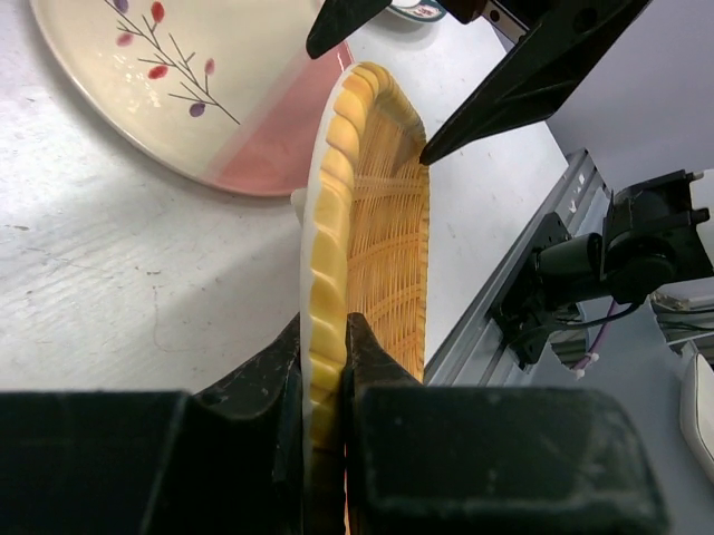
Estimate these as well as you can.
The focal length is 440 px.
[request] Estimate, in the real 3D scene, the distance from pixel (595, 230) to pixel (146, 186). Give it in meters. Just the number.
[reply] 0.570
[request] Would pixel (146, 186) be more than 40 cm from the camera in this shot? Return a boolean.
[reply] False
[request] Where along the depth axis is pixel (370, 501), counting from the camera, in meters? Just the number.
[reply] 0.030
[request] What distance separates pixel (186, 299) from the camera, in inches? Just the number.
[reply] 8.9
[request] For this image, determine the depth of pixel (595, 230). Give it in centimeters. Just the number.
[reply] 58.9
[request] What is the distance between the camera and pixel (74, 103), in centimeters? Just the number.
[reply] 21.6
